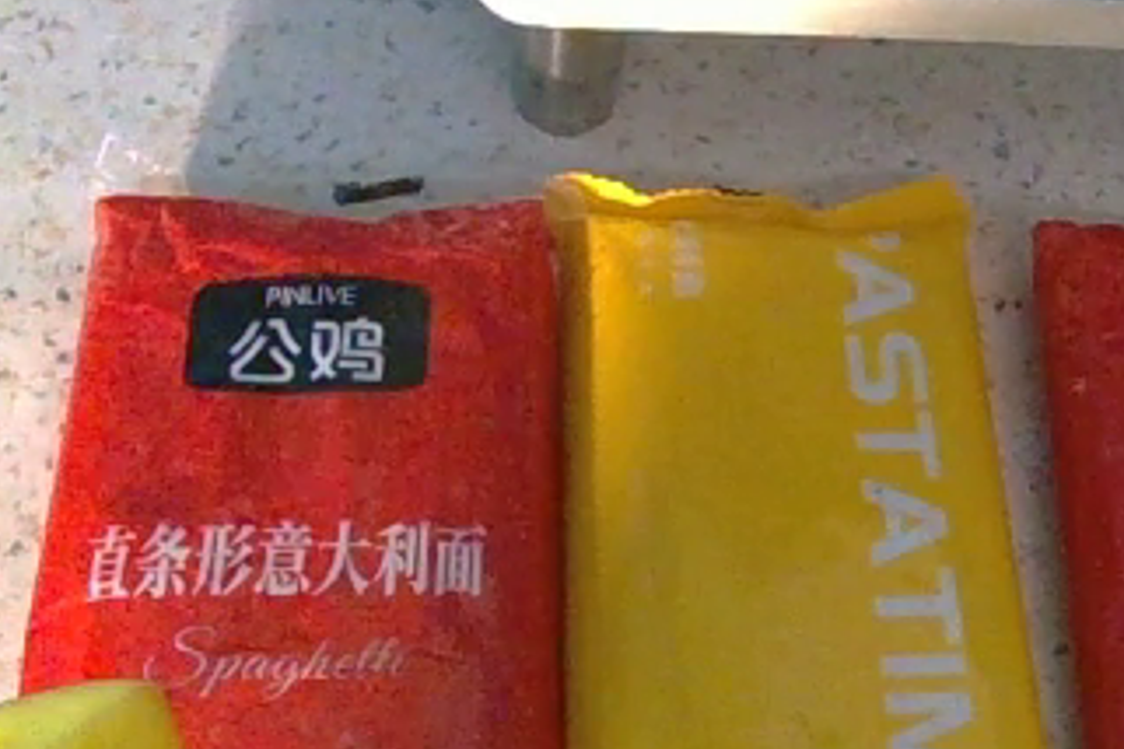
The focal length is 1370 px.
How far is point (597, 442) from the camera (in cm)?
24.1
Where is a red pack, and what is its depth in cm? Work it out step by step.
Pixel: (306, 502)
Endpoints: (54, 495), (558, 495)
Apparent span = 558 - 54 = 504 px
Physical span ~ 8.1 cm
Distance from the camera = focal length * physical span / apparent span = 1370 * 8.1 / 504 = 22.0 cm
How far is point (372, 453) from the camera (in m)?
0.22
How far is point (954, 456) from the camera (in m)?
0.25
